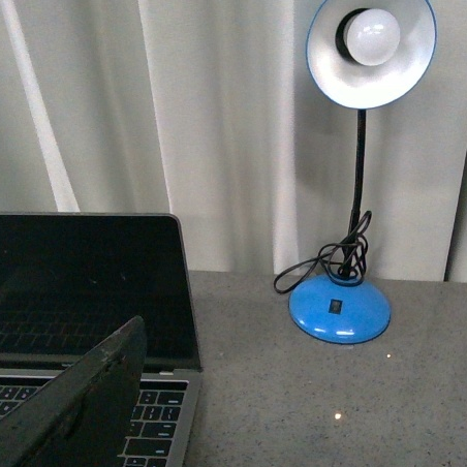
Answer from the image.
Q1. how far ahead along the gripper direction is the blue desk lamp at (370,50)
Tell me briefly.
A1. Around 33.4 cm to go.

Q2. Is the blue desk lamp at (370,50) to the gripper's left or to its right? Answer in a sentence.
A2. That's right.

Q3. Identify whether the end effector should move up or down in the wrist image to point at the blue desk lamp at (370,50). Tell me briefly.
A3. Should be up.

